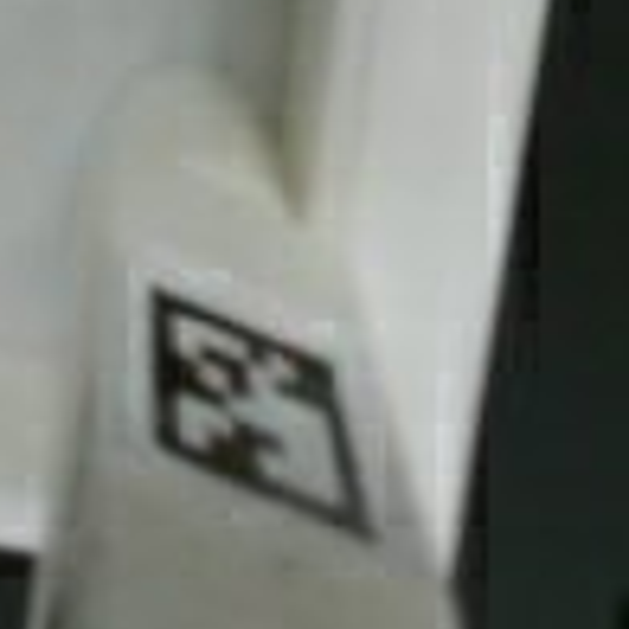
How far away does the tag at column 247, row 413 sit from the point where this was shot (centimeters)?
9.2 centimeters
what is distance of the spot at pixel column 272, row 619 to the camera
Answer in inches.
2.9 inches
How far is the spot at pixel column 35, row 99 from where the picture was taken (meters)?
0.144 meters
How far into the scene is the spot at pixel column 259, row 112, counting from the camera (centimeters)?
14.9 centimeters
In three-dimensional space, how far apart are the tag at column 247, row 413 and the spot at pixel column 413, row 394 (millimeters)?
45 millimeters
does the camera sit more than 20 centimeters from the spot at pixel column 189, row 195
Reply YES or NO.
NO
